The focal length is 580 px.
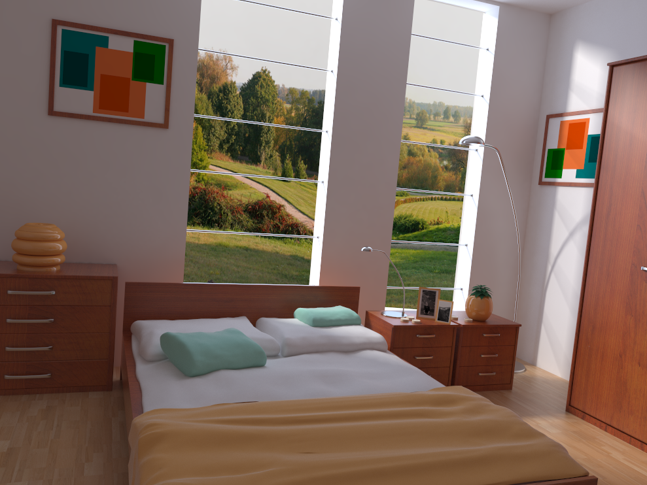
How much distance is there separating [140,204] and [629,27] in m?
3.22

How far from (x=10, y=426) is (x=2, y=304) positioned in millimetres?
616

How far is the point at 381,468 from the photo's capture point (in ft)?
5.84

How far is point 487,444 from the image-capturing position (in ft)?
6.68

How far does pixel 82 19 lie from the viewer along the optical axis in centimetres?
320

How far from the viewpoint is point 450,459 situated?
1876 mm

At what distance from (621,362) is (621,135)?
47.5 inches

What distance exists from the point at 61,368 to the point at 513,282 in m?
3.19

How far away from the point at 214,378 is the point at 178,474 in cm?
82

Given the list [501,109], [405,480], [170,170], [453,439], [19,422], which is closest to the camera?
[405,480]

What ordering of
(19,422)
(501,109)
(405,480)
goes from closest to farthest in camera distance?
1. (405,480)
2. (19,422)
3. (501,109)

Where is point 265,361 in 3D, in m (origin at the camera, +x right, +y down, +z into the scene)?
(-0.27, 0.57, 2.75)

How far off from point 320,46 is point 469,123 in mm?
1719

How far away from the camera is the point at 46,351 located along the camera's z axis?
2.96m

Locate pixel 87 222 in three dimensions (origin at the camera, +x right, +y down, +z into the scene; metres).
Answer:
(-1.35, -0.11, 3.34)

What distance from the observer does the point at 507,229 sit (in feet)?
14.4

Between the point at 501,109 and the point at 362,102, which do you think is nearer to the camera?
the point at 362,102

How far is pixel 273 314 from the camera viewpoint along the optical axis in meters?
3.53

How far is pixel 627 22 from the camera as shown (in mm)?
3658

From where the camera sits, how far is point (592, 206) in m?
3.26

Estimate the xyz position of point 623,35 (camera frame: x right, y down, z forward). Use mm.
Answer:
(1909, -1316, 3678)

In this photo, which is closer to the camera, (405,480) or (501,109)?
(405,480)

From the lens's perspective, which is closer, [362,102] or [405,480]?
[405,480]
